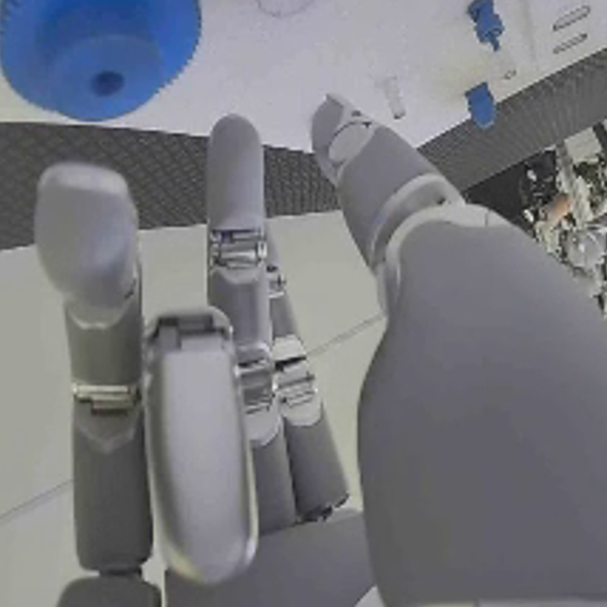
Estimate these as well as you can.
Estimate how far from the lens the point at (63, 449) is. 1.068 metres.
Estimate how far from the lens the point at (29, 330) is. 1.052 metres.
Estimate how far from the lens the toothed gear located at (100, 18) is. 0.081 metres.
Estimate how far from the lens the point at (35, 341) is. 1.057 metres.
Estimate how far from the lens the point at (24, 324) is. 1.046 metres.
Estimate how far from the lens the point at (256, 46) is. 0.148 metres.
